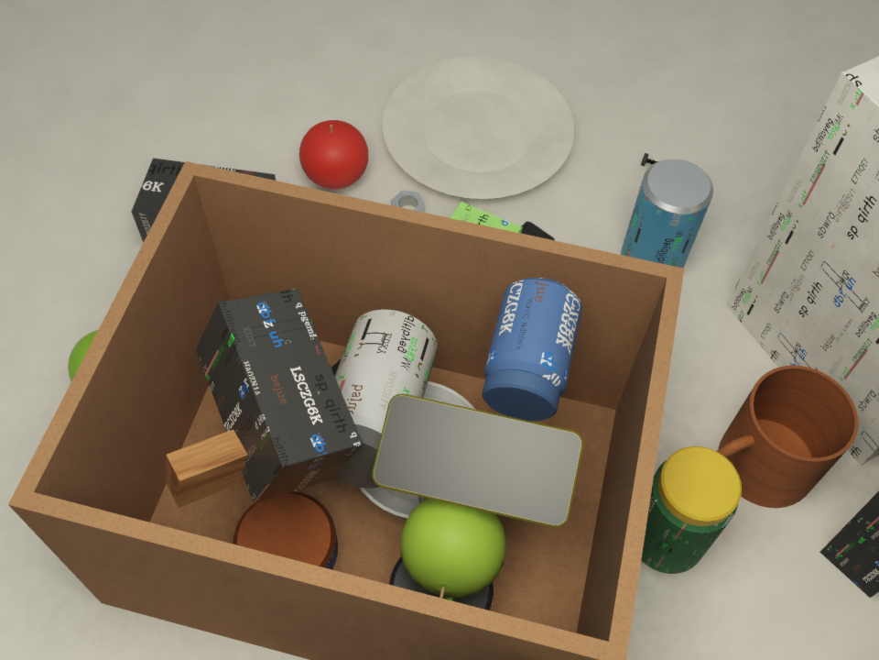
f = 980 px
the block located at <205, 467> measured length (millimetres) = 61
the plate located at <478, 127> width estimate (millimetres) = 212
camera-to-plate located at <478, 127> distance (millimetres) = 1098
